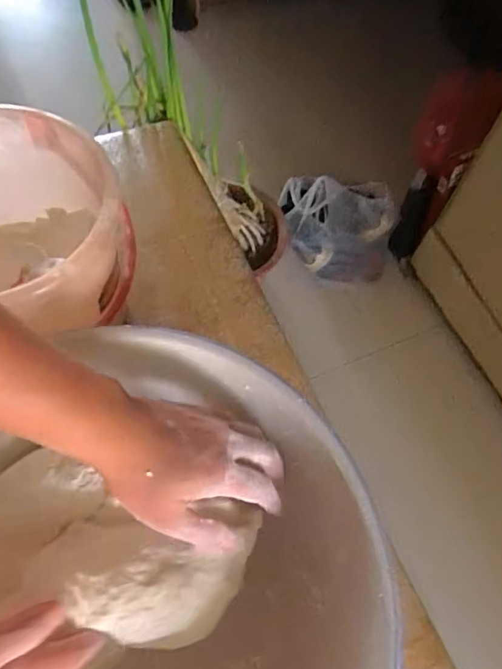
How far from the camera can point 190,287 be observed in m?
0.579

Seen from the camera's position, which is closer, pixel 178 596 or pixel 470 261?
pixel 178 596

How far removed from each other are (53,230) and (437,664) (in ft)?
1.870

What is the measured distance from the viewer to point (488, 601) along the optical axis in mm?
1004

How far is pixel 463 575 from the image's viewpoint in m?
1.030

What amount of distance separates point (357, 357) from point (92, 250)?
0.838 meters

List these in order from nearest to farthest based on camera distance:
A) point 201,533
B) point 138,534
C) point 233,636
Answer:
point 201,533 < point 138,534 < point 233,636

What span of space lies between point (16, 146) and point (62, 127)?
0.164 ft

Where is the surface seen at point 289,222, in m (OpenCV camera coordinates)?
(0.085, -0.243, 1.062)

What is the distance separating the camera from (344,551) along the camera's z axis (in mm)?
366

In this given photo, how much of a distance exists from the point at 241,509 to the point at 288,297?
0.716 m

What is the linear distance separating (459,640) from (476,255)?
32.43 inches

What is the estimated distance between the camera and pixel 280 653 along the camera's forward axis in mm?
390

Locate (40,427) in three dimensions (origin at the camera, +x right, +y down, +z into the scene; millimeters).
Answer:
(-128, 57, 296)

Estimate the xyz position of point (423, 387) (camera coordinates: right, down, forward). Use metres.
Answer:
(0.405, 0.125, 1.140)

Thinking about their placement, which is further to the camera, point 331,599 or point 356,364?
point 356,364

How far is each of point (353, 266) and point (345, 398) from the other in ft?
1.011

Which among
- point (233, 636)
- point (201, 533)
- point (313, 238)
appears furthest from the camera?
point (313, 238)

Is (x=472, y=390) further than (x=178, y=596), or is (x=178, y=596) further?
(x=472, y=390)

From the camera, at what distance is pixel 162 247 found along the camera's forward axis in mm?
610

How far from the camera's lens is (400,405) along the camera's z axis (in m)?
1.118

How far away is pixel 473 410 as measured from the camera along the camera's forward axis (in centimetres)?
116.2

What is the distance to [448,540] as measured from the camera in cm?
105.2
